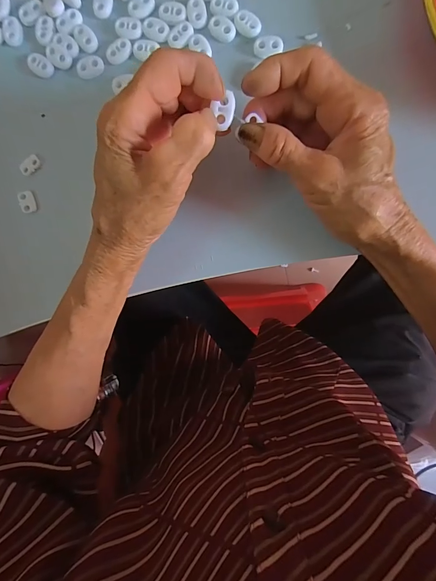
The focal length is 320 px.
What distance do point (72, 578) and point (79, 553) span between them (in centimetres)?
1.6

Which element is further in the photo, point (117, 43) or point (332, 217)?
point (117, 43)

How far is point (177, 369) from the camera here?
422 millimetres

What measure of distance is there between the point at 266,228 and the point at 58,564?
0.270 meters

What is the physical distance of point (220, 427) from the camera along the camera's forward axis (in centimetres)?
30.9

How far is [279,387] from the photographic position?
1.075 ft

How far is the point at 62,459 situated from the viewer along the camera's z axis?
0.248 m

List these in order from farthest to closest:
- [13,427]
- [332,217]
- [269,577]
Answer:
[13,427] > [332,217] > [269,577]

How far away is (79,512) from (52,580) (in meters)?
0.053

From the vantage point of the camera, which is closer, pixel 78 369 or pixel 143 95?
pixel 143 95

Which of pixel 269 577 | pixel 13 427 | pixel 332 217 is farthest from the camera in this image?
pixel 13 427

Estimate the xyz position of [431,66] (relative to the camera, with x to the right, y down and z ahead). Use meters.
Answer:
(0.157, -0.165, 0.238)

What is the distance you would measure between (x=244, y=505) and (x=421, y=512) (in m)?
0.112

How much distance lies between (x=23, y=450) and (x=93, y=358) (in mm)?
80

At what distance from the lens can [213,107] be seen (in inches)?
7.67

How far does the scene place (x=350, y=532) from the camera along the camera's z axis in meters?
0.191

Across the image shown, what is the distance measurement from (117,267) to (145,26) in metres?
0.198

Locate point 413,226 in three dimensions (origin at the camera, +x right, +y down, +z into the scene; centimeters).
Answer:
(12.2, -4.0, 20.1)

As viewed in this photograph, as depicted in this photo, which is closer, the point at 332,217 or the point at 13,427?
the point at 332,217

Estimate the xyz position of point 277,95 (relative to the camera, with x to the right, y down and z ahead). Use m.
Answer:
(0.037, -0.121, 0.200)

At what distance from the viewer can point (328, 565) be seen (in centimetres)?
17.3

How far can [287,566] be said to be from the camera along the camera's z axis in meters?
0.169

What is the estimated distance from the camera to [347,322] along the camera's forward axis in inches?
17.62
